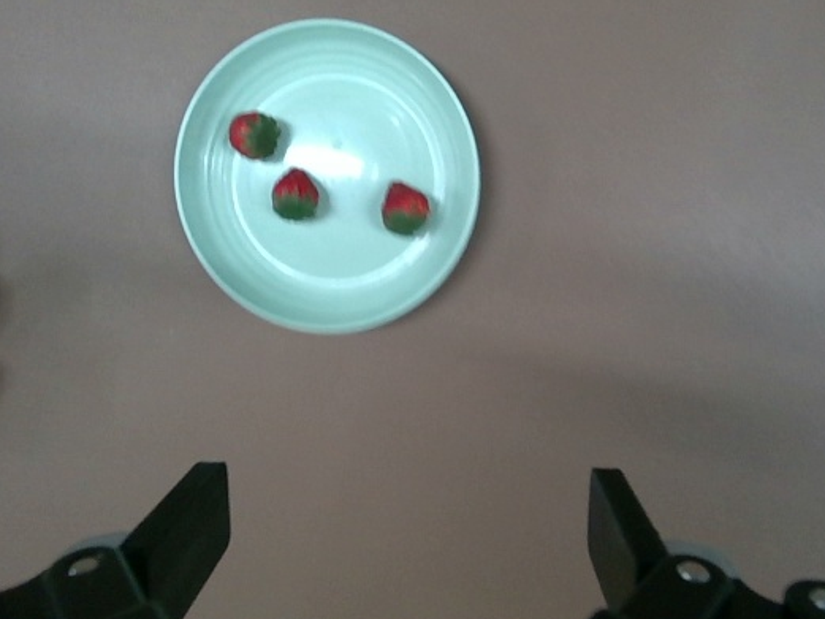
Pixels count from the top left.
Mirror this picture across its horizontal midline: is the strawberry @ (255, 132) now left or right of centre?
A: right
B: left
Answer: B
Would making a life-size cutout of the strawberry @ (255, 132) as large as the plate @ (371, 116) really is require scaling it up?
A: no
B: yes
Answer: B
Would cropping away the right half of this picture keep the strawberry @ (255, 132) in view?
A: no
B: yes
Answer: B
